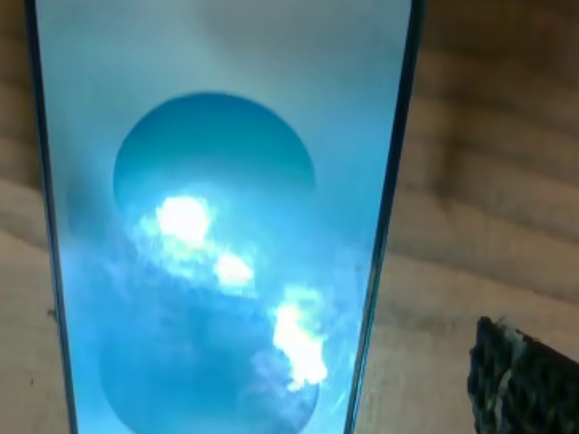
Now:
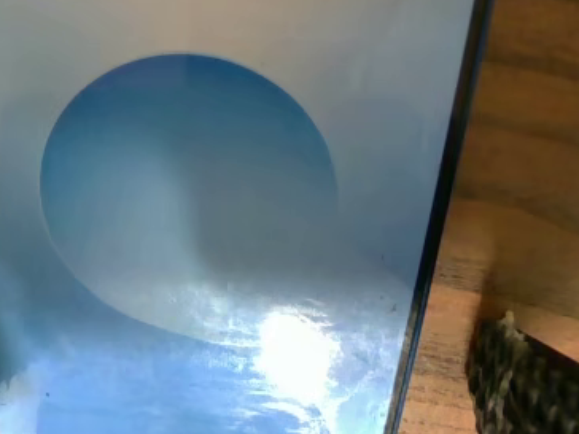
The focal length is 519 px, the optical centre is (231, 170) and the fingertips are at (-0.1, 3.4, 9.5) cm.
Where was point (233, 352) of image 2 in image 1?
[245, 303]
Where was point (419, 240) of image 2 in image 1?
[377, 222]
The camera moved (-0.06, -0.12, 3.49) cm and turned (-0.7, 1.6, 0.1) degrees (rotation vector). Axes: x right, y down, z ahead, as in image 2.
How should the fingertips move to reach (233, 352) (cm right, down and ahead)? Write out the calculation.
In image 1: (245, 303)
Lens distortion: small
Corrected for the turn = (245, 303) rotated by (0.7, -1.6, -0.1) degrees = (231, 296)
Shift in y = 296 − 352 = -56 px
Pixels from centre = 296 − 170 = 126 px
Depth = (focal length × move down − pixels from centre × move ahead) / shift = (519 × (-0.12) − 126 × 3.49) / (-56) = (-62.28 − 439.74) / (-56) = -502.02 / (-56) = 9.0 cm
Right of the camera = (x − centre x) × depth / focal length = (233 − 231) × 9.0 / 519 = 0.0 cm
Down from the camera = (y − centre y) × depth / focal length = (352 − 170) × 9.0 / 519 = 3.2 cm
Offset = (right, down, depth) − fingertips = (0.0, 3.2, 9.0) − (-0.1, 3.4, 9.5) = (0.1, -0.2, -0.5) cm
If I closed now, would that point be between the fingertips? yes
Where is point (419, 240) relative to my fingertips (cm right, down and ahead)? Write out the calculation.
In image 1: (377, 222)
Lens distortion: small
Corrected for the turn = (377, 222) rotated by (0.7, -1.6, -0.1) degrees = (361, 215)
Shift in x = 361 − 419 = -58 px
Pixels from centre = 361 − 231 = 130 px
Depth = (focal length × move right − pixels from centre × move ahead) / shift = (519 × (-0.06) − 130 × 3.49) / (-58) = (-31.14 − 453.7) / (-58) = -484.84 / (-58) = 8.4 cm
Right of the camera = (x − centre x) × depth / focal length = (419 − 231) × 8.4 / 519 = 3.0 cm
Down from the camera = (y − centre y) × depth / focal length = (240 − 170) × 8.4 / 519 = 1.1 cm
Offset = (right, down, depth) − fingertips = (3.0, 1.1, 8.4) − (-0.1, 3.4, 9.5) = (3.1, -2.3, -1.1) cm
If I closed now, would that point be between the fingertips? no
